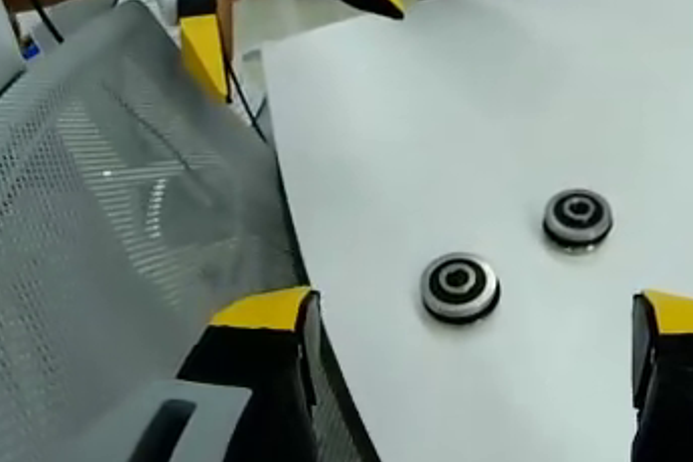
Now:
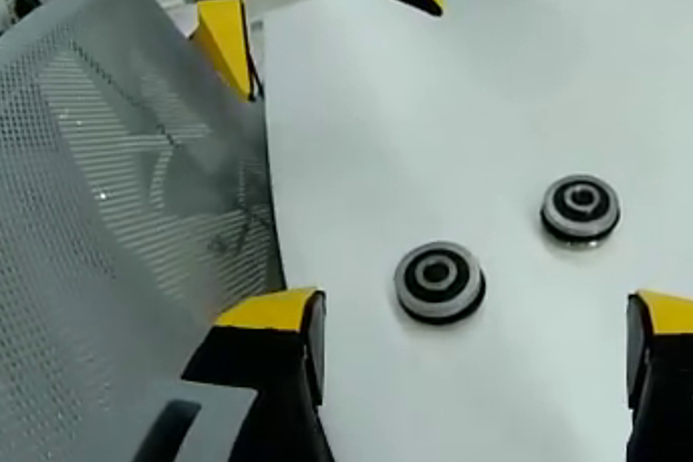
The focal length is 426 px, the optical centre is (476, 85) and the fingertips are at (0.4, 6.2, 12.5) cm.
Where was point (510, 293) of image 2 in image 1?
[518, 295]
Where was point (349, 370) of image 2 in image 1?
[381, 369]
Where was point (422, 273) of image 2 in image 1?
[444, 279]
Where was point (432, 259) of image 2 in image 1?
[453, 266]
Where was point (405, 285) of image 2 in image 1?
[430, 289]
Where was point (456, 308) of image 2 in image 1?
[475, 309]
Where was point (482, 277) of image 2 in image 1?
[497, 282]
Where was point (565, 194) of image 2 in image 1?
[563, 206]
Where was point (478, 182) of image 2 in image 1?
[482, 198]
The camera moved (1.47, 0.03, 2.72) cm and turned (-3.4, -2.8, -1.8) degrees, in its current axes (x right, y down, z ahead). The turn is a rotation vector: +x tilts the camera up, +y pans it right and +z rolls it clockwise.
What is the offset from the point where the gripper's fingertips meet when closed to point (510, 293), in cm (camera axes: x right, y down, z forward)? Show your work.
Same point in image 1: (518, 295)
Lens distortion: too large to triangulate
Estimated depth ~ 19.4 cm
Right of the camera ~ 1.7 cm
Down from the camera ~ 10.3 cm
Offset = (right, down, depth) - fingertips = (1.7, 10.3, 19.4) - (0.4, 6.2, 12.5) = (1.3, 4.1, 6.9) cm
If I closed now, would that point be between the fingertips? no
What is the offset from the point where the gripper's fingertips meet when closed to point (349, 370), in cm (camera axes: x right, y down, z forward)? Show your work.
Same point in image 1: (381, 369)
Lens distortion: too large to triangulate
Estimated depth ~ 15.9 cm
Right of the camera ~ -5.9 cm
Down from the camera ~ 13.2 cm
Offset = (right, down, depth) - fingertips = (-5.9, 13.2, 15.9) - (0.4, 6.2, 12.5) = (-6.3, 7.0, 3.4) cm
If I closed now, would that point be between the fingertips? no
